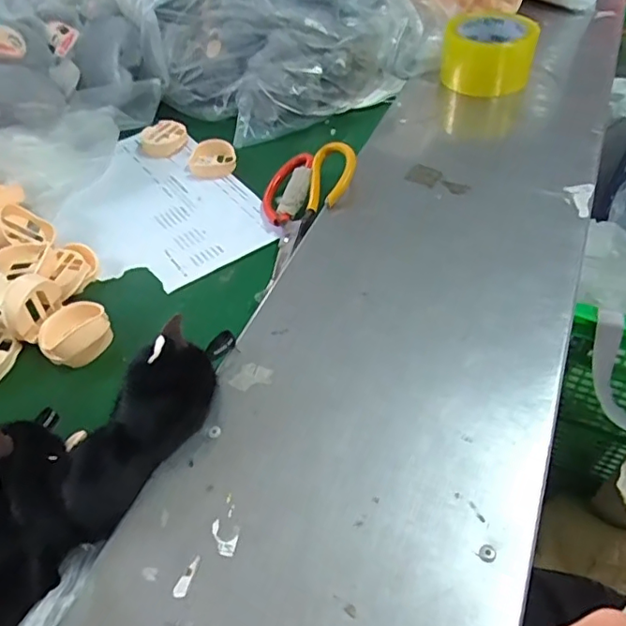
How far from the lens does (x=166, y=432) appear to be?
36.5 cm

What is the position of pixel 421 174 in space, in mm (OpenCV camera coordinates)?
(111, -142, 569)

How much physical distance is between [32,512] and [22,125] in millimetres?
445

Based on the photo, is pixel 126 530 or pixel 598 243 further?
pixel 598 243

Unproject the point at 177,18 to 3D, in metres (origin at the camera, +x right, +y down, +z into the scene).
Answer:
(-0.174, -0.378, 0.710)

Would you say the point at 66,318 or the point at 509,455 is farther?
the point at 66,318

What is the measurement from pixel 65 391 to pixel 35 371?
0.033 metres

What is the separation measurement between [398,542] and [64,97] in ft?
2.026

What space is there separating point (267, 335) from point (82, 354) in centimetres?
15.8

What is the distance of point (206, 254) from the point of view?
55.2 cm

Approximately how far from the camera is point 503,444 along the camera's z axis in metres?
0.364

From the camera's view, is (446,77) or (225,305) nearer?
(225,305)

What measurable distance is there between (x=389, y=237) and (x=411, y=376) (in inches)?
5.76

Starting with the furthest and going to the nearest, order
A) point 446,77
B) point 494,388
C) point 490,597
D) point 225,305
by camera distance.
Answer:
point 446,77 → point 225,305 → point 494,388 → point 490,597

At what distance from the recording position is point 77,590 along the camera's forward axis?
31.5 centimetres

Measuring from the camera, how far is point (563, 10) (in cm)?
81.1

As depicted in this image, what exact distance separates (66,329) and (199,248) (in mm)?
153

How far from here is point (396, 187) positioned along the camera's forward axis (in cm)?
56.0

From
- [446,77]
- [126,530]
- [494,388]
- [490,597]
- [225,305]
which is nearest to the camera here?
[490,597]

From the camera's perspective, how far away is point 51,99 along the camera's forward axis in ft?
2.079

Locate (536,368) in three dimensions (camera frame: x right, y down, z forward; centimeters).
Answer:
(16.4, 4.1, 40.6)

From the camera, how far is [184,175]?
64.5 centimetres

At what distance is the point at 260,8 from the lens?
66.8 cm
